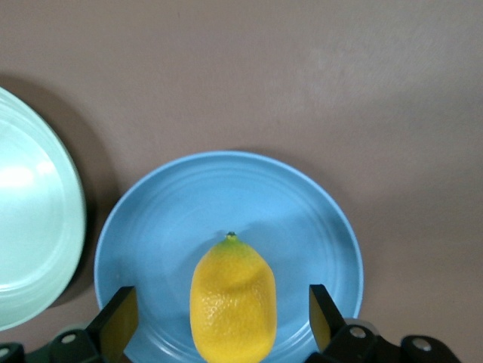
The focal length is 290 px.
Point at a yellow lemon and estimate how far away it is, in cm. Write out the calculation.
Position in the image: (232, 310)
Edge pixels: (190, 297), (275, 297)
Apparent size = 275 − 190 = 85 px
Actual size ≈ 5.6 cm
Distance = focal length × actual size ÷ apparent size = 290 × 5.6 ÷ 85 = 19.1 cm
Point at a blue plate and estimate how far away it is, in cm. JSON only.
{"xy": [264, 197], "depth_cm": 21.7}
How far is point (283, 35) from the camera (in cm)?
21.0
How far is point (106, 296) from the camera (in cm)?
21.5
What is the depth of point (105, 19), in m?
0.21
